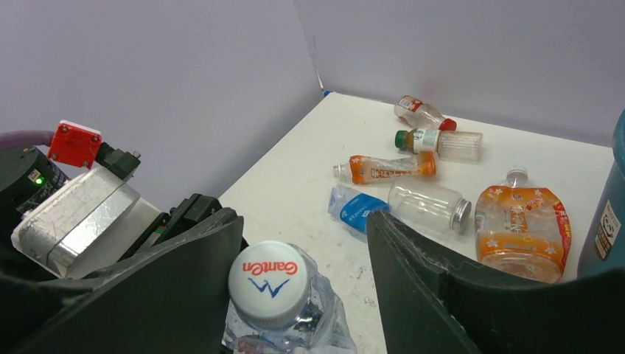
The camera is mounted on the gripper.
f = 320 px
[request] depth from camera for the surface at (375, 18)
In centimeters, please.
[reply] I'd estimate 71.3 cm.
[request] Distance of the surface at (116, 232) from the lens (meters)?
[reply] I'd say 0.160 m.
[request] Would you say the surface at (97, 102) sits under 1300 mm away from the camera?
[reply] yes
